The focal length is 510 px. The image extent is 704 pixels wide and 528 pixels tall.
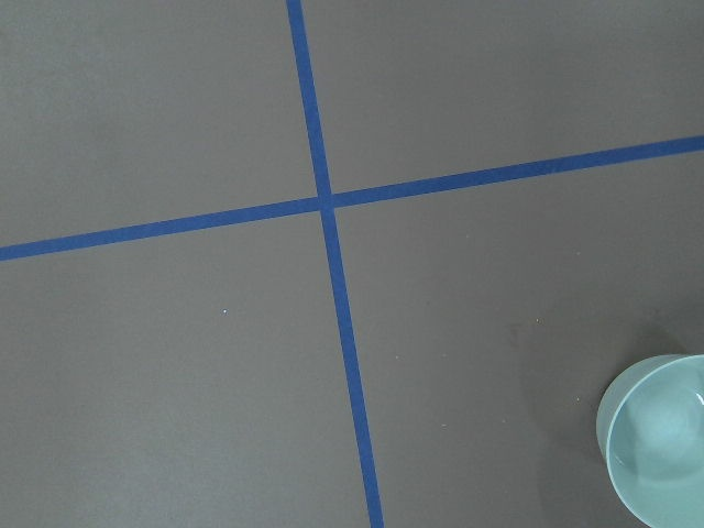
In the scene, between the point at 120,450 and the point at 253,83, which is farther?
the point at 120,450

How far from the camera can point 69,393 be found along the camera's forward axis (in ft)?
1.29

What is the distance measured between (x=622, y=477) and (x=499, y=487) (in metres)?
0.08

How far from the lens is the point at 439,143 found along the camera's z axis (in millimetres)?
360

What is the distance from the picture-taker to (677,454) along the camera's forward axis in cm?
36.2

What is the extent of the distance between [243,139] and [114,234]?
0.396 feet

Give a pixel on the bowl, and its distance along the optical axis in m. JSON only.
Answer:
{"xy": [660, 440], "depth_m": 0.362}

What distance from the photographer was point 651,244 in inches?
14.00

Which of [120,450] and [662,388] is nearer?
[662,388]

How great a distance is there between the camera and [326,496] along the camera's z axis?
387 mm

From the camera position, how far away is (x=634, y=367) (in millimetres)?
355

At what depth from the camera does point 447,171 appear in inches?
14.22

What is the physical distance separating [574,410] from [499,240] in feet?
0.44

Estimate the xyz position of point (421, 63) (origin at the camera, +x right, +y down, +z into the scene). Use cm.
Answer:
(4.9, -14.2, 35.6)

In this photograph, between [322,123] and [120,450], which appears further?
[120,450]

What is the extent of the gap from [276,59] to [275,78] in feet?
0.04

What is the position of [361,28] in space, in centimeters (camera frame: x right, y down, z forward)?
(0.6, -16.7, 35.7)

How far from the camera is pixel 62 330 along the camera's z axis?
1.280 feet
